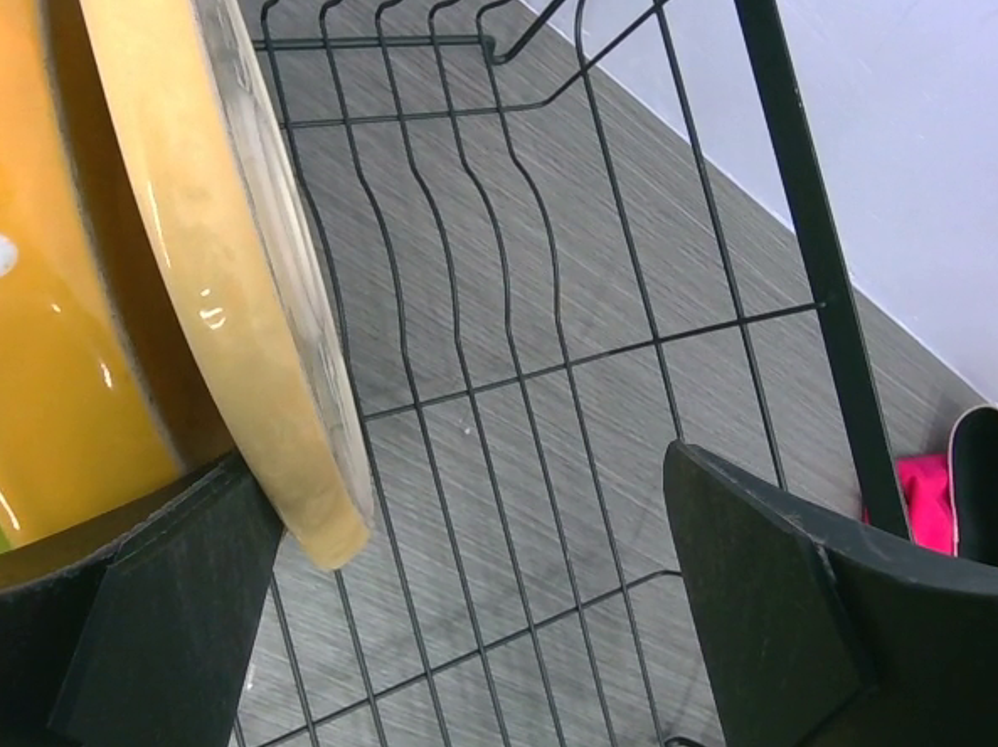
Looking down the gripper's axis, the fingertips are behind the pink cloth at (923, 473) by 0.15 m.
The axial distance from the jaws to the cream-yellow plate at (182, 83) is 0.01 m.
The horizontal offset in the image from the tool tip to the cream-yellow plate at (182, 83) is 0.04 m to the left.
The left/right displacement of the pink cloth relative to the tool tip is 0.29 m to the right.
